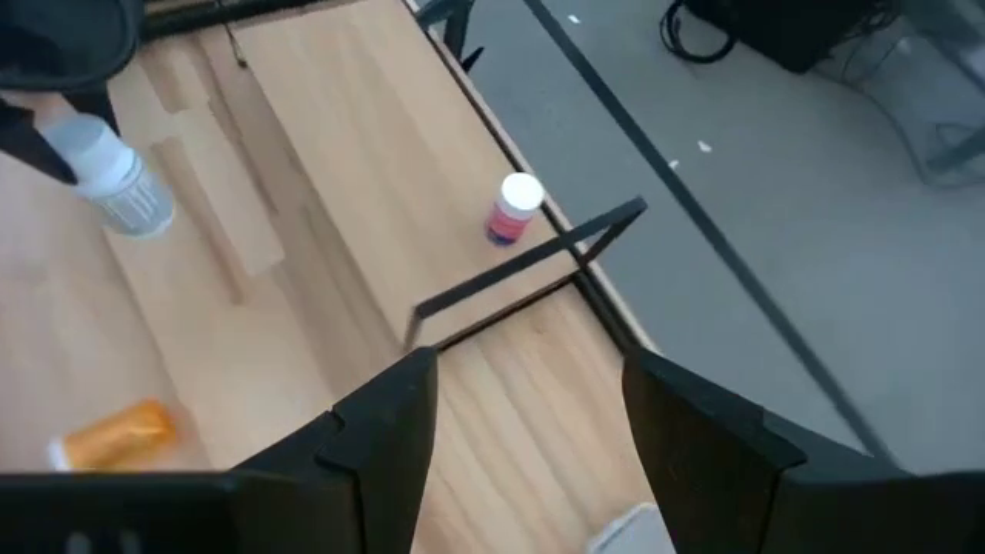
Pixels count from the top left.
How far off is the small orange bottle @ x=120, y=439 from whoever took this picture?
Somewhere near 0.381 m.

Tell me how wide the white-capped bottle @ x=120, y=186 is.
About 0.048 m, judging by the image.

